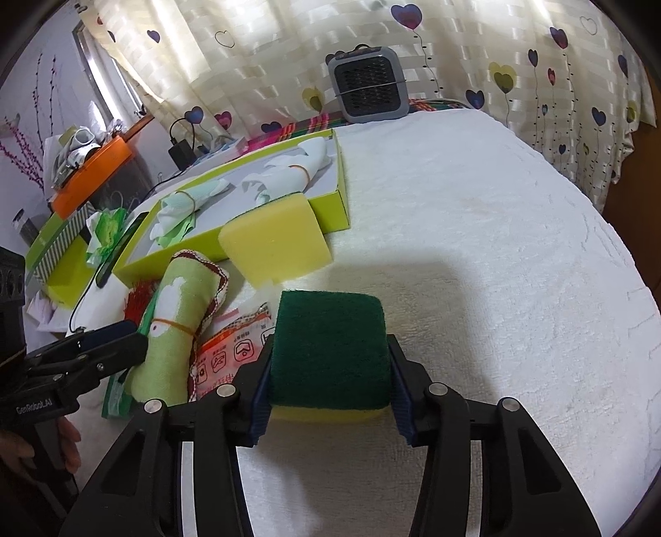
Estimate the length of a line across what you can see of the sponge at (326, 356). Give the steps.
Real size ≈ 4.6 cm
Endpoints: (272, 354), (389, 359)
Size in pixels = sqrt((389 - 272)^2 + (359 - 354)^2) = 117 px
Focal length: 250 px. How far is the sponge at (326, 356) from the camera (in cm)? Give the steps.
Depth = focal length * real size / size in pixels = 250 * 4.6 / 117 = 9.8 cm
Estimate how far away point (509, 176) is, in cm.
17.8
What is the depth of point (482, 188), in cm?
17.7
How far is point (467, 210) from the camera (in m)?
0.166
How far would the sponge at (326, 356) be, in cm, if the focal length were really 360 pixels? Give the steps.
Depth = focal length * real size / size in pixels = 360 * 4.6 / 117 = 14.2 cm
